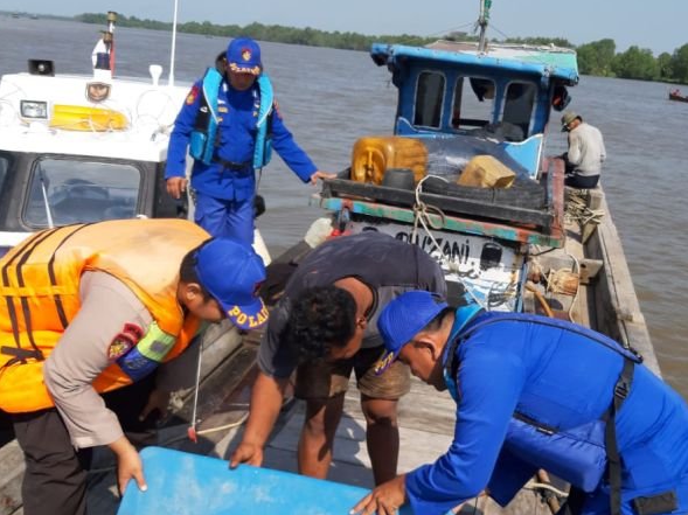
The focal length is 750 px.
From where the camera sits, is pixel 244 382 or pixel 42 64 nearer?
pixel 244 382

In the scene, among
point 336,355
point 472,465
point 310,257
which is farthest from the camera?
point 310,257

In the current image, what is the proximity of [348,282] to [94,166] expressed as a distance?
3213 millimetres

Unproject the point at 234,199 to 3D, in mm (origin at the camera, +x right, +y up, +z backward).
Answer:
(-756, 401, -5248)

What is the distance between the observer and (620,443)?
7.30ft

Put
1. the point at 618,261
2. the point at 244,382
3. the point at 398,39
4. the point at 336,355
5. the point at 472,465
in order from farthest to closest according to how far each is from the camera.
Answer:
the point at 398,39 → the point at 618,261 → the point at 244,382 → the point at 336,355 → the point at 472,465

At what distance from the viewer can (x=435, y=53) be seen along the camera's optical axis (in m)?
6.77

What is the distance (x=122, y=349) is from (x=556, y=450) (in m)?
1.37

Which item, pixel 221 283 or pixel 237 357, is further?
pixel 237 357

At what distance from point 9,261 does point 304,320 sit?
100 centimetres

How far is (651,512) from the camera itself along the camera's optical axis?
225 cm

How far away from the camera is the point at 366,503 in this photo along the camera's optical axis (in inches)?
79.5

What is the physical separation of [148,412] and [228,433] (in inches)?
42.2

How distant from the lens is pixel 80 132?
18.3 ft

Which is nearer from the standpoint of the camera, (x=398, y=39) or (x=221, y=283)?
(x=221, y=283)

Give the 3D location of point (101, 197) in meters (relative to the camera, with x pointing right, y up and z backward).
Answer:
(-1.69, 0.41, -5.32)

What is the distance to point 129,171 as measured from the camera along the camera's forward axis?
5323 millimetres

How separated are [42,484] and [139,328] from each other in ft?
2.29

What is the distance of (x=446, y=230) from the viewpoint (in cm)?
535

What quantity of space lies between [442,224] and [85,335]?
339 centimetres

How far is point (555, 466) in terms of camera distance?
2334 mm

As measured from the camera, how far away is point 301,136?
21266mm

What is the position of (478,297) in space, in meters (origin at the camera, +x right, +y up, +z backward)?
(0.97, -0.29, -5.41)
